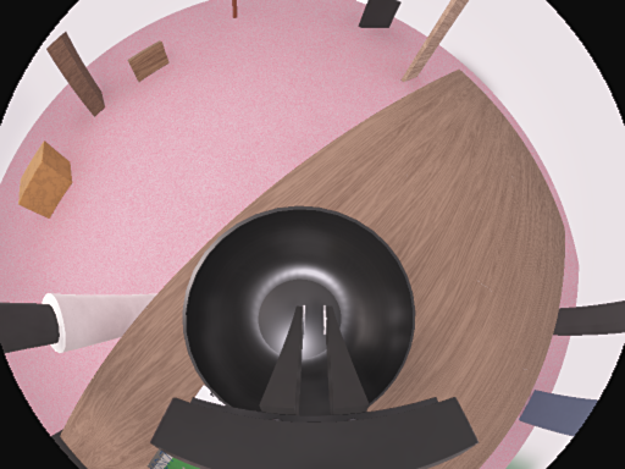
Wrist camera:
> Is the distance from the camera to the spot at (109, 207) greater than the distance to the bowl at (282, 277)? Answer in JSON.
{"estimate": true}
> depth from camera for the spot at (149, 67)
(in meters) Answer in JSON.
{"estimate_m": 0.858}
> What's the z-distance of the spot at (104, 275) from the camera (meters)? Answer in JSON.
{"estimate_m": 0.617}
> Of the spot at (435, 343) and the spot at (366, 43), which is a longer way from the camera? Answer in JSON.
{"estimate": "spot at (366, 43)"}
> Is the spot at (512, 282) further back in the scene than the spot at (195, 165)? Answer in JSON.
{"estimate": false}
